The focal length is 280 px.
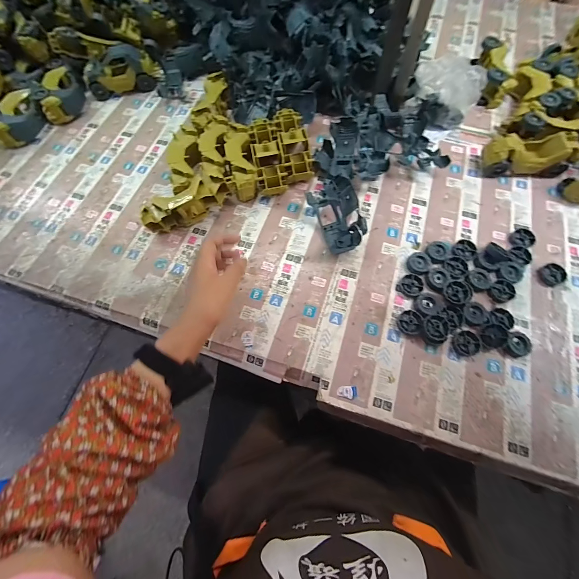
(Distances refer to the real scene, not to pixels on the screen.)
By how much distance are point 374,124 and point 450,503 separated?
687 mm

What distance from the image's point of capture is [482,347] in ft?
1.410

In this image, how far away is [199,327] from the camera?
12.60 inches

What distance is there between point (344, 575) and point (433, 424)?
214mm

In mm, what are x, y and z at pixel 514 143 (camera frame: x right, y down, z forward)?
(409, -265, 506)

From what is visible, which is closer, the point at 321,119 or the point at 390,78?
the point at 390,78

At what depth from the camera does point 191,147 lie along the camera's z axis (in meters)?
0.556

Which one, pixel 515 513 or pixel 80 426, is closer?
pixel 80 426

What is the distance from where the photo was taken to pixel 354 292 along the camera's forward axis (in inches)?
18.60

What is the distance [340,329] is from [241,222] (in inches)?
10.77

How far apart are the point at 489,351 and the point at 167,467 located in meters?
1.114

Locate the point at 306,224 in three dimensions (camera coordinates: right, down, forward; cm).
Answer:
(3.1, -12.1, 52.2)

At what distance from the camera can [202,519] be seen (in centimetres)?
42.2

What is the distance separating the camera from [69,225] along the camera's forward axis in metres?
0.553

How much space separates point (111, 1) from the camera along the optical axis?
64.8 cm

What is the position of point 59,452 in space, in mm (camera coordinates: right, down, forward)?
(-204, 145, 247)

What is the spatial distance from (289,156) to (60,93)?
22.41 inches

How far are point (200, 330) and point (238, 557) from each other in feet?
1.030

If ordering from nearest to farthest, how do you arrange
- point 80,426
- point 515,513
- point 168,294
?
point 80,426 → point 168,294 → point 515,513

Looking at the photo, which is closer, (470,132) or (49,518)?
(49,518)

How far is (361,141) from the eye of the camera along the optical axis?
57.9cm

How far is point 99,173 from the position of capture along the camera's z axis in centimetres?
60.5

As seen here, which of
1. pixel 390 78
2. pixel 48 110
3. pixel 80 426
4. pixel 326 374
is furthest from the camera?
pixel 48 110
